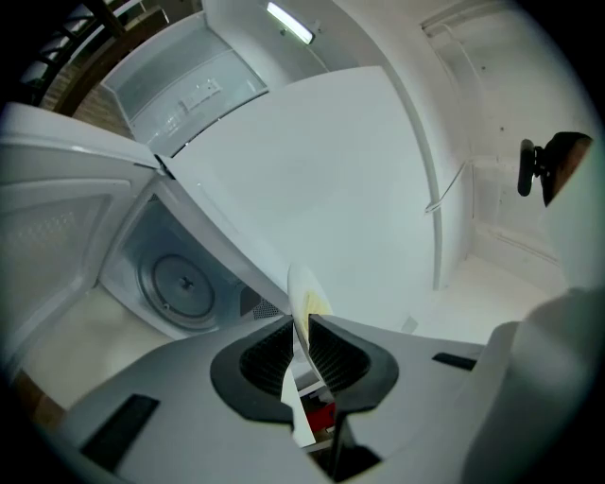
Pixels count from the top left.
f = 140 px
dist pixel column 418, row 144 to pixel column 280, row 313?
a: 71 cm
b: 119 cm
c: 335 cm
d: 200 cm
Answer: b
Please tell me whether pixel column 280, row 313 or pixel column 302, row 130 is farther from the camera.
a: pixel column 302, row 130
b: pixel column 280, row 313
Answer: a
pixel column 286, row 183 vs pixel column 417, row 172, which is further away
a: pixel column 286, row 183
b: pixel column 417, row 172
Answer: b
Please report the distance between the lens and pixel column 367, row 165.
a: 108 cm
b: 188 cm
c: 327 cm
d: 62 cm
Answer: d
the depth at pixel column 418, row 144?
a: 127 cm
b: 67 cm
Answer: b
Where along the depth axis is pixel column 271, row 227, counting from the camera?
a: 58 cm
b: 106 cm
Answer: a
